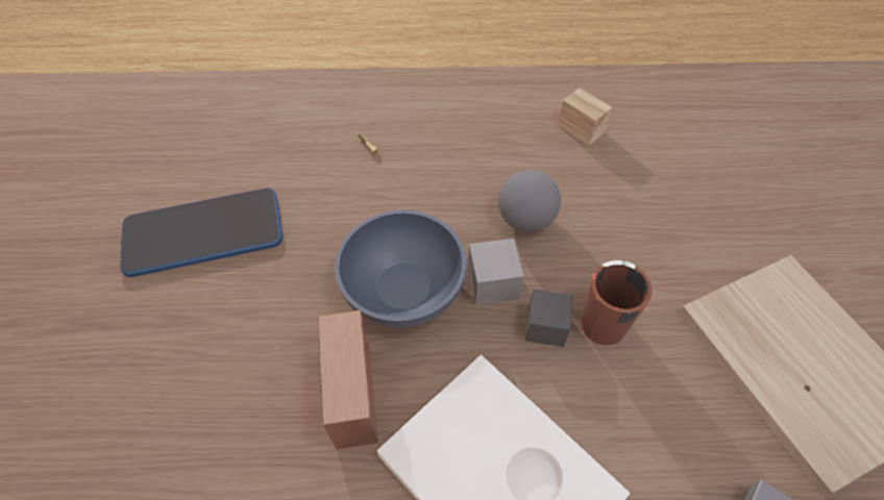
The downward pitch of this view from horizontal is 56°.
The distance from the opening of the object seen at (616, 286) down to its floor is 62 millimetres.
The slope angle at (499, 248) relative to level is 0°.
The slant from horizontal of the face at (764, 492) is 1°.
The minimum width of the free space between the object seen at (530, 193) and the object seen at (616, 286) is 75 millimetres.
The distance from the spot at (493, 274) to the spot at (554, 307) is 55 millimetres.
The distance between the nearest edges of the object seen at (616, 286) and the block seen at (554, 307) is 11 millimetres.
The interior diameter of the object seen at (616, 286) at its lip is 40 millimetres.
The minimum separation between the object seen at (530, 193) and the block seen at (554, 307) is 66 millimetres.
